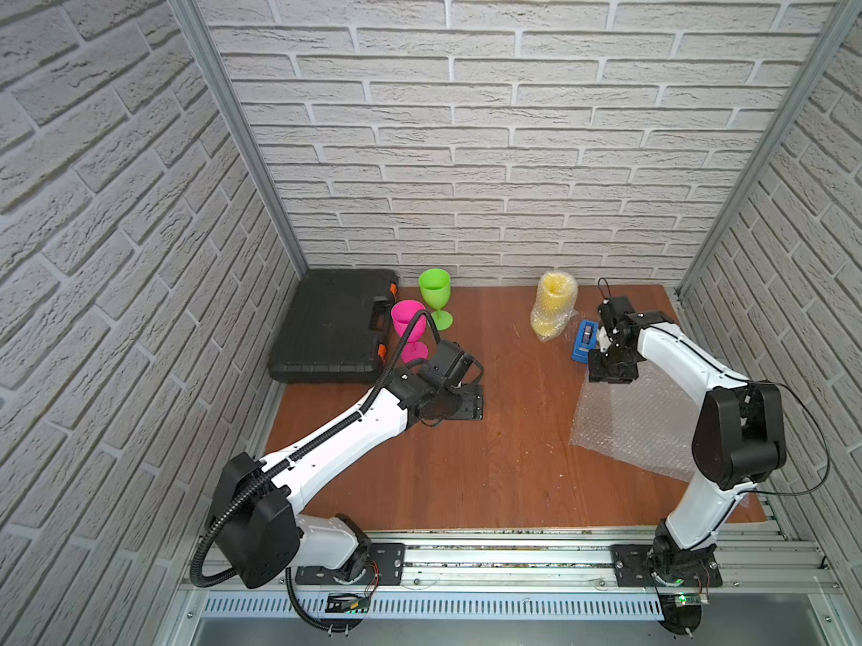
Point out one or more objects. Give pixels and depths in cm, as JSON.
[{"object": "black plastic tool case", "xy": [335, 327], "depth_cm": 103.9}]
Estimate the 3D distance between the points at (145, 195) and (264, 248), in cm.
37.3
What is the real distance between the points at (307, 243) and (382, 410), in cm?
79.8
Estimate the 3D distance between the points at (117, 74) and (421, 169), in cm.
55.3
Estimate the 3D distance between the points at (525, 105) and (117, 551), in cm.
108.6
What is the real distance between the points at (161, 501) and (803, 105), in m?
1.46
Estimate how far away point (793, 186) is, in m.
0.84
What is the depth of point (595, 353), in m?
0.85
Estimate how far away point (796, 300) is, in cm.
82.7
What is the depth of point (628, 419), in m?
0.94
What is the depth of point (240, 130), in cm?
86.4
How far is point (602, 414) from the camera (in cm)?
95.1
